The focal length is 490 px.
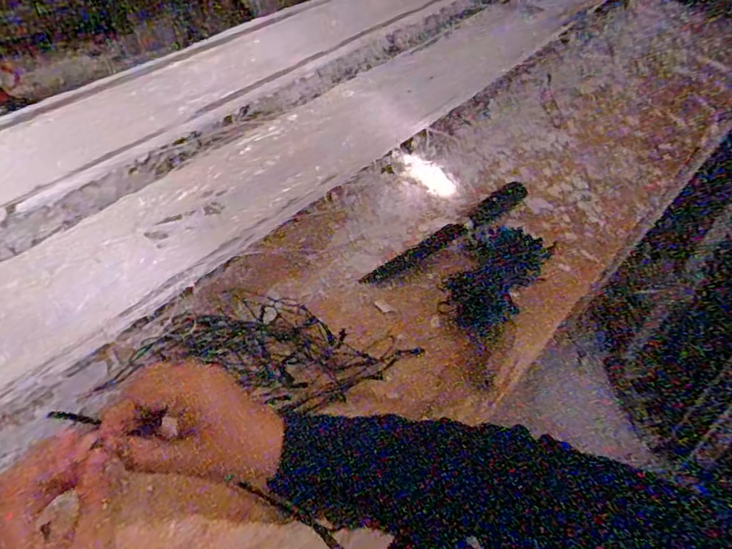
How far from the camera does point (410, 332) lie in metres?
0.497

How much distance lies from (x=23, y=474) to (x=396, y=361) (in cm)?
32.0

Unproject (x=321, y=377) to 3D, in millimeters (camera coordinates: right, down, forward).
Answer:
(-41, 96, 462)

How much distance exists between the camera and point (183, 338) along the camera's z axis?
0.474m

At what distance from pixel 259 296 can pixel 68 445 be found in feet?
0.678

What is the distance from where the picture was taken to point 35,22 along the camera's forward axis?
1325 millimetres

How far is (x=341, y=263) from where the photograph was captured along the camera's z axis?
1.831 feet

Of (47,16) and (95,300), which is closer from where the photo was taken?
(95,300)

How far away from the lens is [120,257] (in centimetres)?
46.1

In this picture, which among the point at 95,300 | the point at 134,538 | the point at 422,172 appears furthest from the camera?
the point at 422,172

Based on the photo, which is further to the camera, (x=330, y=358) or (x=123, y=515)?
(x=330, y=358)

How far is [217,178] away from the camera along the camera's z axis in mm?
535

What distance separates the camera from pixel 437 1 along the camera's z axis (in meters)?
0.897

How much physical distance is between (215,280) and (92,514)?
0.757 ft

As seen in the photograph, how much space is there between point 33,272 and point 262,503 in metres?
0.285

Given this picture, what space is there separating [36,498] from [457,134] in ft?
2.086

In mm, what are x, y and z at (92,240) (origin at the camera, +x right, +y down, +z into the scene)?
(-258, -32, 466)

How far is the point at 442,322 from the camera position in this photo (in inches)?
19.90

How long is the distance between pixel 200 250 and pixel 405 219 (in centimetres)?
25.3

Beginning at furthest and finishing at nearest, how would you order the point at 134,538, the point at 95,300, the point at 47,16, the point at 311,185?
the point at 47,16, the point at 311,185, the point at 95,300, the point at 134,538

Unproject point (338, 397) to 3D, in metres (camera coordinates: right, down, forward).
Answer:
(-0.025, 0.113, 0.453)

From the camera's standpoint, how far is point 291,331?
487 millimetres
